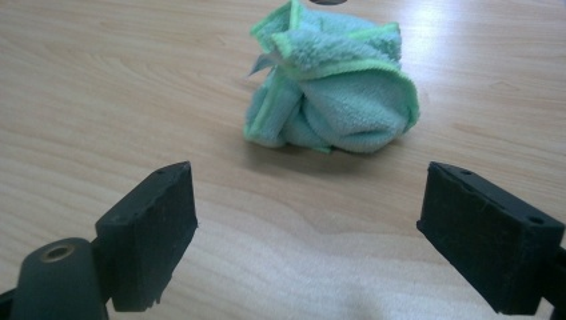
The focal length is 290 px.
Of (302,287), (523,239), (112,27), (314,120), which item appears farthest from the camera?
(112,27)

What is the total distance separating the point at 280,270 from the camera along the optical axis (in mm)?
147

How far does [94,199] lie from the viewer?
0.177 metres

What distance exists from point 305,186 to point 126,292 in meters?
0.125

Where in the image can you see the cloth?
[334,83]

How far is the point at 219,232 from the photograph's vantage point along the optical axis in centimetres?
16.1

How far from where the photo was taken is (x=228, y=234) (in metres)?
0.160

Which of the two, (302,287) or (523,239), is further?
(302,287)

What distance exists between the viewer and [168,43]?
288mm

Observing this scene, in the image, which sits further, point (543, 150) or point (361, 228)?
point (543, 150)

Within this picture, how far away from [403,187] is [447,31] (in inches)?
7.98

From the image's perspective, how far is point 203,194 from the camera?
0.582ft

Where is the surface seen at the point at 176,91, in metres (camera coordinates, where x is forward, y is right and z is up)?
(0.240, -0.088, 0.057)

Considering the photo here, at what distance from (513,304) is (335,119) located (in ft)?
0.378

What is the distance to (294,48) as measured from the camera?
15.0 centimetres

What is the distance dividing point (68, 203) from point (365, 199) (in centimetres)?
18.0

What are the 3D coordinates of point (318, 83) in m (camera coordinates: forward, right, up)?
(0.158, 0.020, 0.042)

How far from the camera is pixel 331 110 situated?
0.161 m
